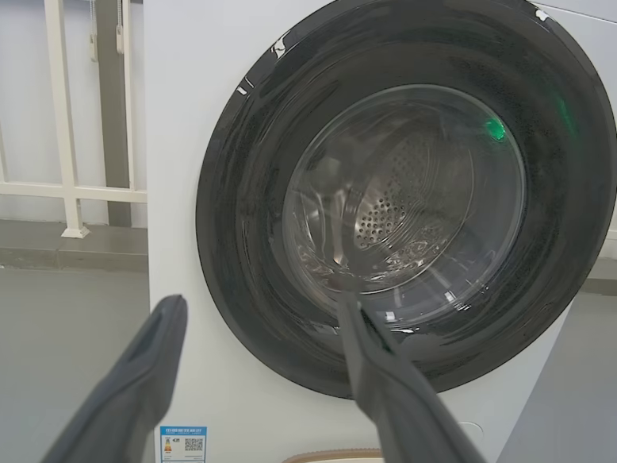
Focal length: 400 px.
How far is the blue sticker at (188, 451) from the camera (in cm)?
53.3
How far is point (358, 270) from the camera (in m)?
0.503
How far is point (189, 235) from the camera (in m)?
0.414
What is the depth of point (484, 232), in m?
0.487
